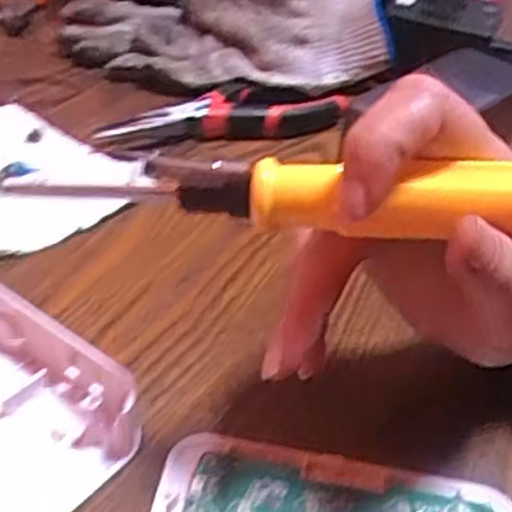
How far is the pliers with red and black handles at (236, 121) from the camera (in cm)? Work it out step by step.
Endpoints: (99, 128), (346, 108)
True span ≈ 15.3 cm
Span in pixels = √((346 - 99)² + (128 - 108)²) = 248 px
Focal length ≈ 730 px
Distance from the camera = focal length × true span / span in pixels = 730 × 15.3 / 248 = 45.0 cm
